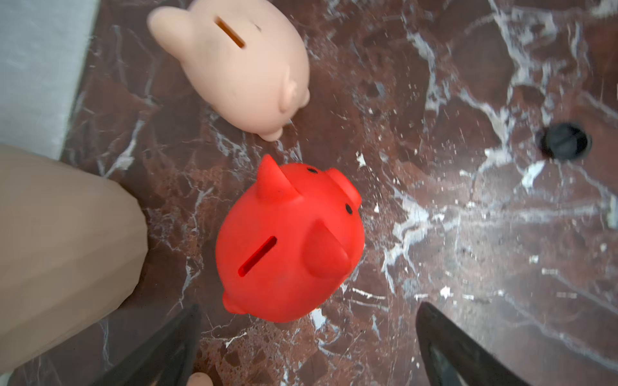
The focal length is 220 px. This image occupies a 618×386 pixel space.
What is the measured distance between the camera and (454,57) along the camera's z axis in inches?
8.97

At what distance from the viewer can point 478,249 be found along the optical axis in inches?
8.04

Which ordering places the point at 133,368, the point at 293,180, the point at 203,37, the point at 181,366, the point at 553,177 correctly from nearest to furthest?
the point at 133,368
the point at 181,366
the point at 293,180
the point at 203,37
the point at 553,177

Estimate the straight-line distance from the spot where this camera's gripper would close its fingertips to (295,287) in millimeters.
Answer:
36

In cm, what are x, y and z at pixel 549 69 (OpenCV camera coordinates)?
(23.8, -11.3, 21.2)

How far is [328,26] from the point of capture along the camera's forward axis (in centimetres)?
25.4

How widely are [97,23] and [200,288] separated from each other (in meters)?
0.380

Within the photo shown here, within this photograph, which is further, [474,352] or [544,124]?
[544,124]

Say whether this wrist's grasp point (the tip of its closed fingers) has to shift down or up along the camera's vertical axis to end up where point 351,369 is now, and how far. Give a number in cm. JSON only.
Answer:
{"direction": "down", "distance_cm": 11.0}

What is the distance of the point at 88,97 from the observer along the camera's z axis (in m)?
0.296

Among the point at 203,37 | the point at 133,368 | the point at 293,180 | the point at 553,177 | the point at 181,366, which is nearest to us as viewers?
the point at 133,368

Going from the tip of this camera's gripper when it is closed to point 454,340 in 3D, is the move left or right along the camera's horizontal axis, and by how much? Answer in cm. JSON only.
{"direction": "right", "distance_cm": 4.8}

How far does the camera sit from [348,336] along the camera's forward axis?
0.213 m

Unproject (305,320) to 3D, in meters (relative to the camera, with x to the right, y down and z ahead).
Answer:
(-0.002, 0.123, 0.221)

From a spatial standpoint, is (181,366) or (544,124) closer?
(181,366)

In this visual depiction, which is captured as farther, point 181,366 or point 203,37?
point 203,37

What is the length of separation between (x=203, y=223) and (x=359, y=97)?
221 mm

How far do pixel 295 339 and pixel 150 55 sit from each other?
37.5 cm

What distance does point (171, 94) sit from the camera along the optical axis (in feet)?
0.908

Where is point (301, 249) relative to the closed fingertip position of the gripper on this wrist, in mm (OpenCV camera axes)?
(-3, -19, 31)

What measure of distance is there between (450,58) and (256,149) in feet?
0.751

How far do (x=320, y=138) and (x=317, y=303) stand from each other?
0.158 meters

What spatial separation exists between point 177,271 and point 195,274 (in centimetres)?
2.3

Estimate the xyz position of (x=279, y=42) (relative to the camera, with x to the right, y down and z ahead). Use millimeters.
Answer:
(-21, -105, 162)

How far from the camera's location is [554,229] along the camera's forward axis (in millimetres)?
196

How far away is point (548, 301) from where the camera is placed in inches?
7.52

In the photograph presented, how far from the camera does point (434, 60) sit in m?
0.231
